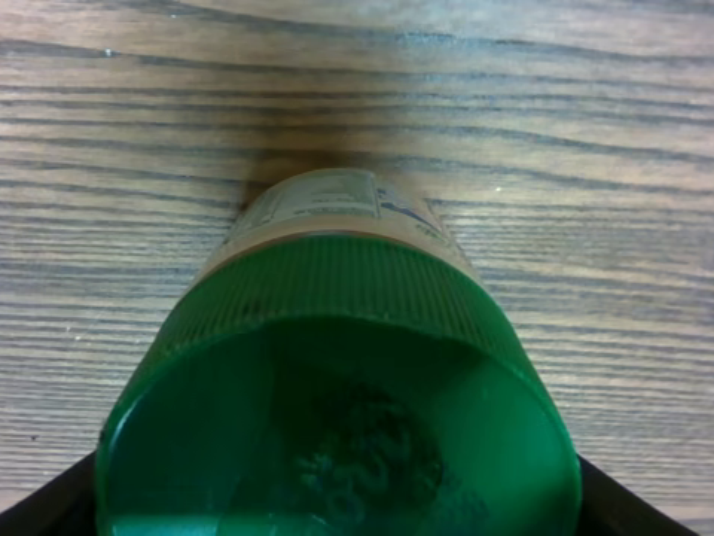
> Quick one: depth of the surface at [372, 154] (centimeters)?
13.0 cm.
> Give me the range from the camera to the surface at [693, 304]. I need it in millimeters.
148 mm.
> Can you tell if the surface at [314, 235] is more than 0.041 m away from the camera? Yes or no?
Yes.
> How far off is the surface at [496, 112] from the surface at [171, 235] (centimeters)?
9.5 cm.
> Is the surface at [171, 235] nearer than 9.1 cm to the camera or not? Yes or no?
No.
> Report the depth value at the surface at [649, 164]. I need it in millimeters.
132 mm.
